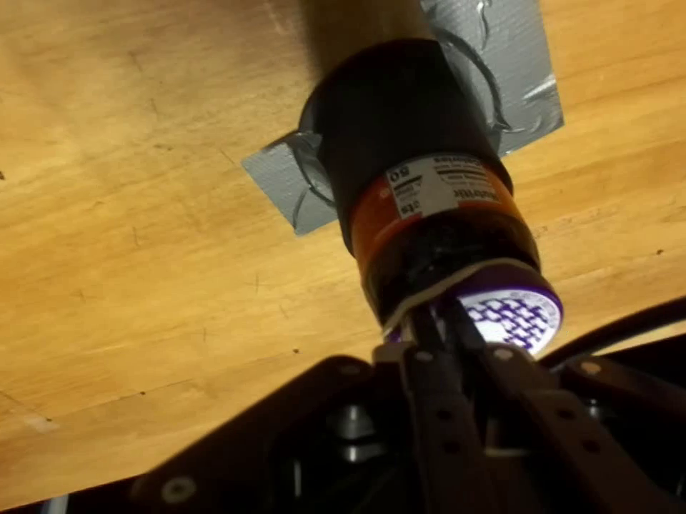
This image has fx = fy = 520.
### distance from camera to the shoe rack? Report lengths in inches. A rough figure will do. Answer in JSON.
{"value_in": null}

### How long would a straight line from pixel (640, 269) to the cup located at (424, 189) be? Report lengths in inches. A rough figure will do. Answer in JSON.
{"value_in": 12}

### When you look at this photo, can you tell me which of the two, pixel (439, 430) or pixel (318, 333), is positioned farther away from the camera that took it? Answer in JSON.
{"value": "pixel (318, 333)"}

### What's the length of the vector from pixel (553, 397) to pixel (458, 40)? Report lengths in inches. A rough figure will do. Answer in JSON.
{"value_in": 8}

